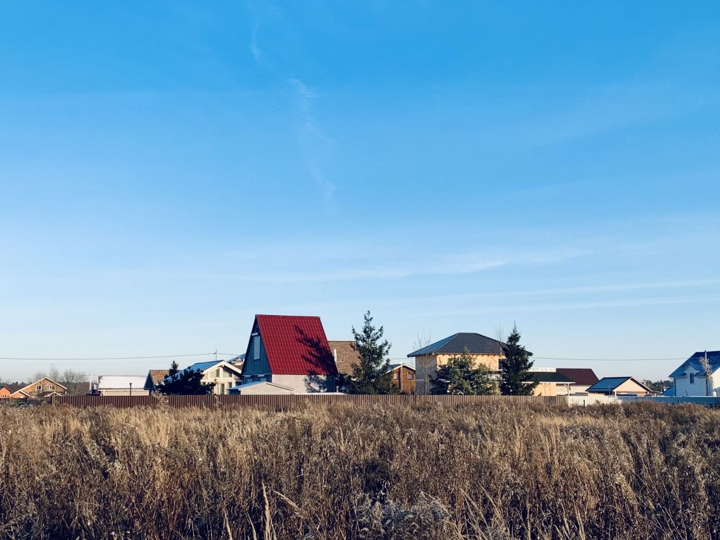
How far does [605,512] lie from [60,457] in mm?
4664

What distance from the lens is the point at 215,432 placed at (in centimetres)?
817

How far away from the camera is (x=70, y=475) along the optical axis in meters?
5.20

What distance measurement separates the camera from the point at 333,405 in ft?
59.9

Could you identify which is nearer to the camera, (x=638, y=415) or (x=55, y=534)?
(x=55, y=534)

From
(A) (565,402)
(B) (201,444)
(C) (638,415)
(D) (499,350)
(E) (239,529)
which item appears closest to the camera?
(E) (239,529)

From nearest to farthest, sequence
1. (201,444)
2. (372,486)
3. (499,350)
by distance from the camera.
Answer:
(372,486)
(201,444)
(499,350)

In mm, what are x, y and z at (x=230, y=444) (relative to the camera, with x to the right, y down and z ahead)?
(-1217, 1645, 6562)

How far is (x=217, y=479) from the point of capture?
4.89 m

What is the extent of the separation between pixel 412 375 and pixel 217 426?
40927mm

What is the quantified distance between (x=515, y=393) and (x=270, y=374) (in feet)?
41.7

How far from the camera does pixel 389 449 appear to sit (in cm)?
721

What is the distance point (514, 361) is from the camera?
37745 millimetres

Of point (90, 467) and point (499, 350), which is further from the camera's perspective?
point (499, 350)

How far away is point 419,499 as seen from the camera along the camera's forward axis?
14.5 ft

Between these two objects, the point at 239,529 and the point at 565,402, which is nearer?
the point at 239,529

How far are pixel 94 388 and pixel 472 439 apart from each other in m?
55.1

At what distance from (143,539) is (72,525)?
2.16ft

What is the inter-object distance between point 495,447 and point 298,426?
3339 mm

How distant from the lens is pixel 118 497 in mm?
4440

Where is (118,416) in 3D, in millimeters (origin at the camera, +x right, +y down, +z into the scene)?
(-4338, 2647, 12462)

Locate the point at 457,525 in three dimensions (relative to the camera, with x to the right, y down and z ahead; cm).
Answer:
(51, 137, 380)

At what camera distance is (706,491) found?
196 inches
